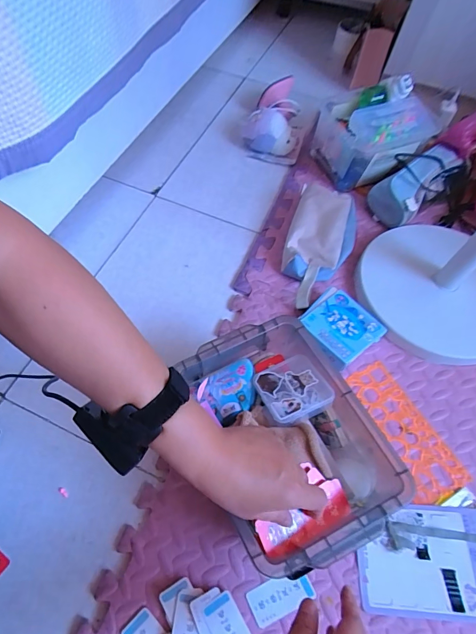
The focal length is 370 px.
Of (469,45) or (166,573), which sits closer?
(166,573)

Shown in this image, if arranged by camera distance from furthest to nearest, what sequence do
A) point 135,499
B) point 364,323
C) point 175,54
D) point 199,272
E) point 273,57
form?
point 273,57
point 175,54
point 199,272
point 364,323
point 135,499

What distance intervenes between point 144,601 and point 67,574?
0.10 metres

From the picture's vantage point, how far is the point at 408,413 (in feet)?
1.94

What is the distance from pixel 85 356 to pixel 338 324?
18.43 inches

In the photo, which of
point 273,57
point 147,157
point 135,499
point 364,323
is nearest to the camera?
point 135,499

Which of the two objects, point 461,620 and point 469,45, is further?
point 469,45

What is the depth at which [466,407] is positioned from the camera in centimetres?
61.6

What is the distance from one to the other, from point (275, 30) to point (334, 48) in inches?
7.87

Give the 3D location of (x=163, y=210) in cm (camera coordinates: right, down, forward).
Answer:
(-16.1, -21.9, 80.5)

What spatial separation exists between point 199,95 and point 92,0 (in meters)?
0.56

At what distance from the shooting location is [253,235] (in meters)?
0.78

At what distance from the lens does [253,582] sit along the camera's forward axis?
435mm

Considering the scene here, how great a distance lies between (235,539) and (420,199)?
2.211 ft

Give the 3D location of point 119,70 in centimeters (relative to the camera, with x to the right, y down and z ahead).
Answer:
(-19.2, -38.5, 62.3)

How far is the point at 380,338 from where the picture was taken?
0.64 m

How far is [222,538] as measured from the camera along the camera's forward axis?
456mm

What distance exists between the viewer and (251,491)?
0.30m

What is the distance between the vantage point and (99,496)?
1.561 feet

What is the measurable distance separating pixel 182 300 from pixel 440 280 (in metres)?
0.45

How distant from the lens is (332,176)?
2.833 ft

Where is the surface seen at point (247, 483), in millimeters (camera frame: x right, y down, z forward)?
(7, 141, 303)
